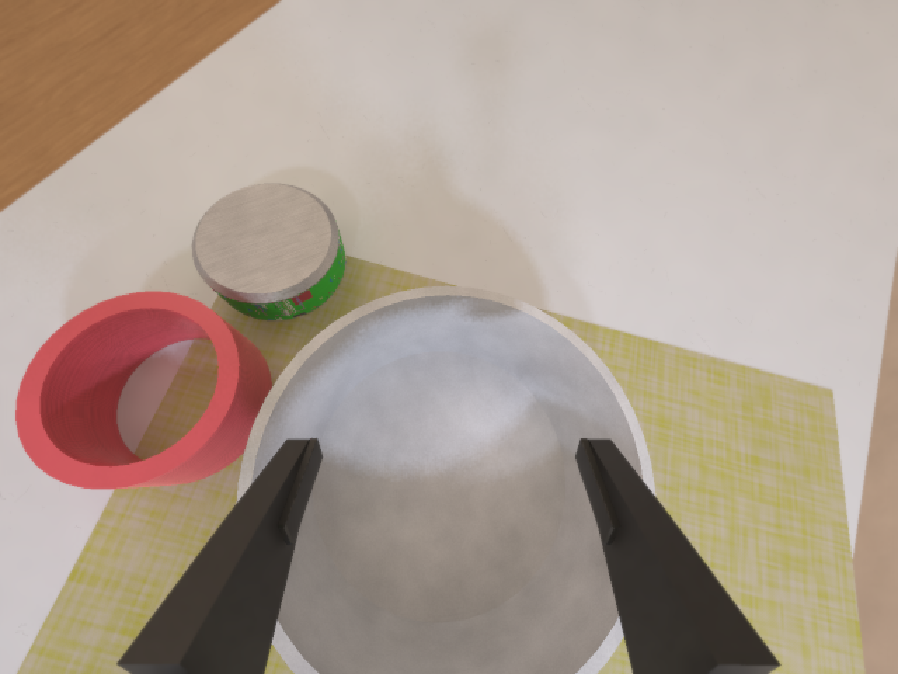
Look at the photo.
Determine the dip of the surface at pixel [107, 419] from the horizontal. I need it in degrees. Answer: 90
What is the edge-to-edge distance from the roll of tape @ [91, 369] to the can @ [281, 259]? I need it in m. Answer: 0.012
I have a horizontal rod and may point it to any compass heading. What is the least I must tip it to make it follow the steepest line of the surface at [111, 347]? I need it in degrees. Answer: 90
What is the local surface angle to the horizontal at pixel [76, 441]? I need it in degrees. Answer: 90
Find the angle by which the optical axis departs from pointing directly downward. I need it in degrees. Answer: 20
